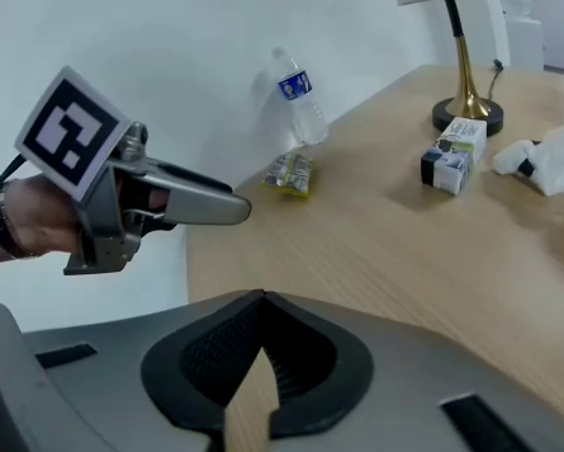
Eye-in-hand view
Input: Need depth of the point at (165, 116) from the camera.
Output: 0.304 m
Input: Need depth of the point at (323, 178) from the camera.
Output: 0.318 m
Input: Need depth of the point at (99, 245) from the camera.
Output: 0.117 m
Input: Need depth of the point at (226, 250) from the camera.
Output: 0.309 m
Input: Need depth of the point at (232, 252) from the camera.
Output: 0.301 m
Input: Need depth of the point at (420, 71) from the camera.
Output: 0.456 m
